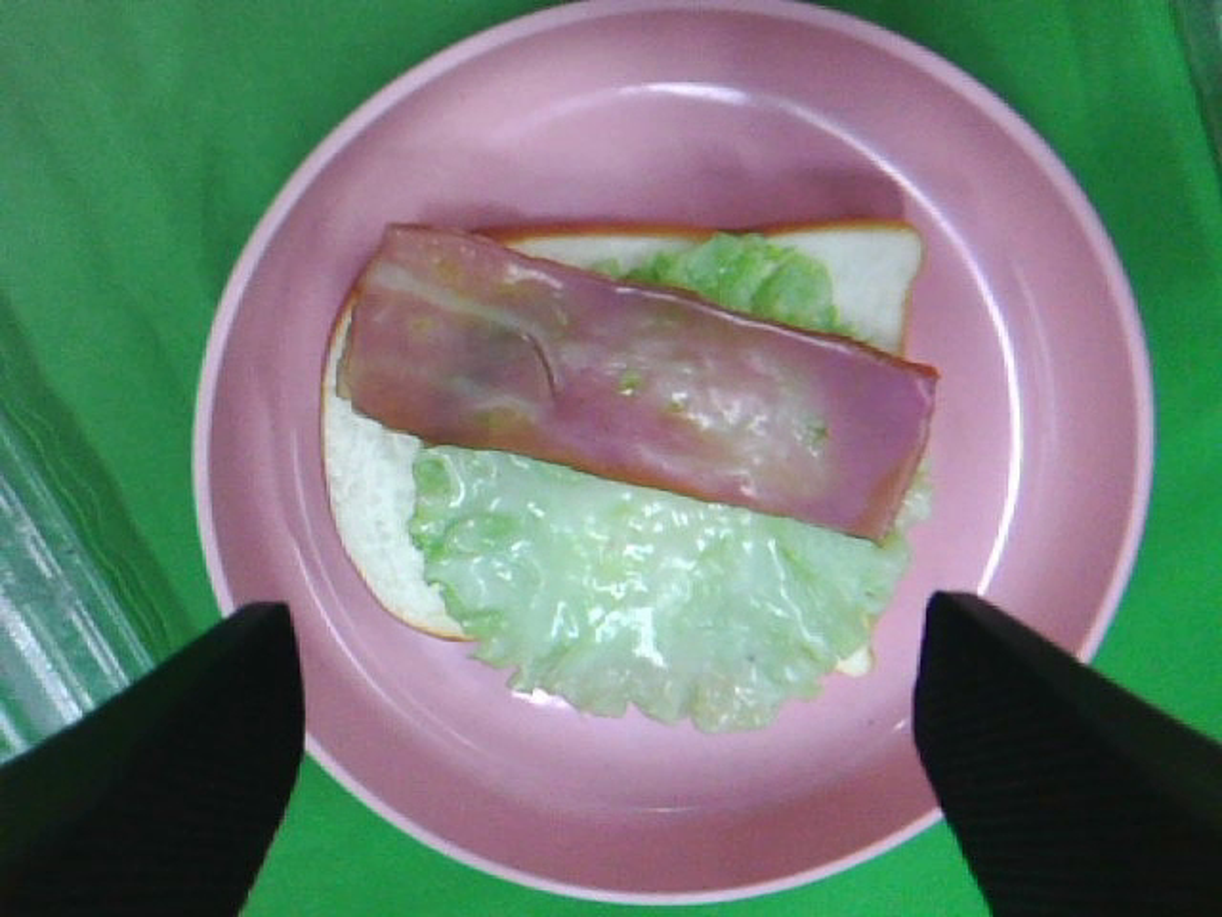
### How long does the bacon strip at (485, 344) measure from end to end?
127 millimeters

### how wide would u say the bacon strip at (485, 344) is
42 millimeters

### Give me the range from the camera to the white bread slice at (871, 256).
205 millimeters

